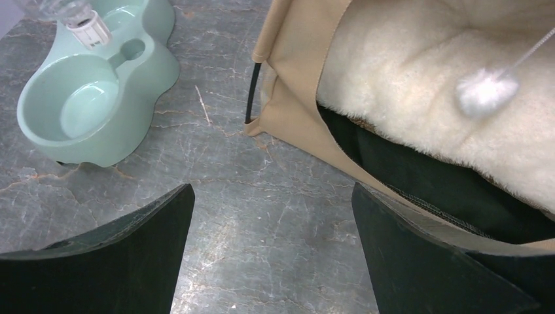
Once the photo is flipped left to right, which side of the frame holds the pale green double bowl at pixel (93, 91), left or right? Right.
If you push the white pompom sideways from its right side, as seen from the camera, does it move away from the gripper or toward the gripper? Toward the gripper.
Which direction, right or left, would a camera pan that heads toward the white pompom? Right.
